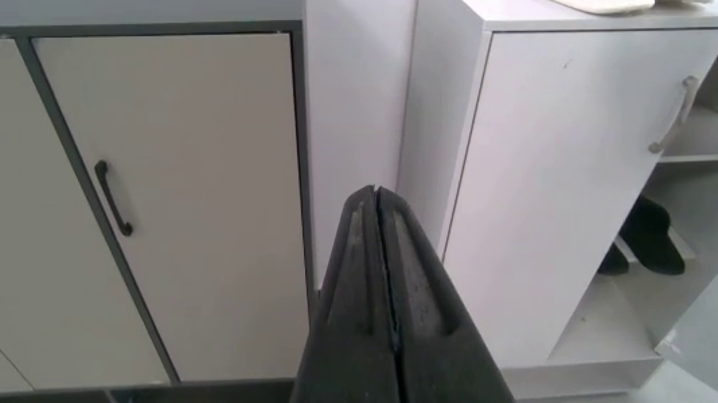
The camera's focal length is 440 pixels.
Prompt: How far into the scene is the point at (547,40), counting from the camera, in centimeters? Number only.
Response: 38.0

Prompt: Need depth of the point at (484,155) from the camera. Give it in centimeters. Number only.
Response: 44.4

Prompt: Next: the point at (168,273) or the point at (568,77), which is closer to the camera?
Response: point at (568,77)

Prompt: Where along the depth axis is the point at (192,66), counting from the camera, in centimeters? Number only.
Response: 39.3

